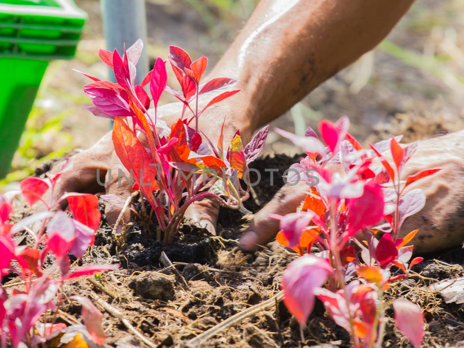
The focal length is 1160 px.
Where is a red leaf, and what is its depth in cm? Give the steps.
Position in the image: (134, 157)
Edges: (115, 118), (152, 192)
Span in the image = √((152 - 115)² + (192 - 118)²) = 83 px
True span ≈ 7.0 cm
Distance = focal length × true span / span in the image = 1160 × 7.0 / 83 = 97.8 cm
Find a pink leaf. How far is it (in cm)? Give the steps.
Position in the image: (304, 284)
Edges: (293, 316), (314, 255)
Span in the image = √((314 - 293)² + (316 - 255)²) = 65 px
True span ≈ 4.3 cm
Distance = focal length × true span / span in the image = 1160 × 4.3 / 65 = 76.7 cm
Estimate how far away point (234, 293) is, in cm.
97.2
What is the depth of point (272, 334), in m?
0.93
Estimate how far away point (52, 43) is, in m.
1.25
